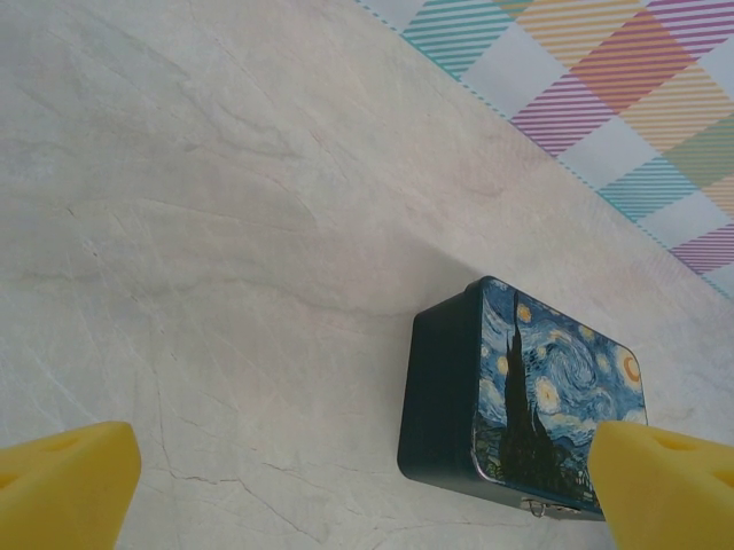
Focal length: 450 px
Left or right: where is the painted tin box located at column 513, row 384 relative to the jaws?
right

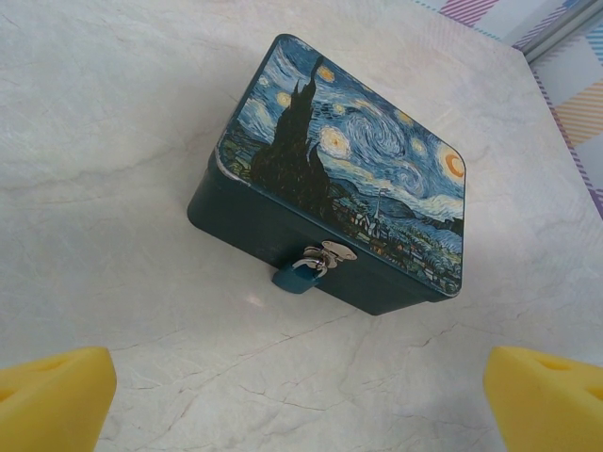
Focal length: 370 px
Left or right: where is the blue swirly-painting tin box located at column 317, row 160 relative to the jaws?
right

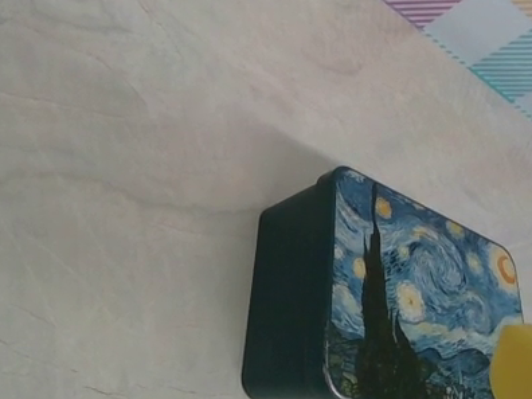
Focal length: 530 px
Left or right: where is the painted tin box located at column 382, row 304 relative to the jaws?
right

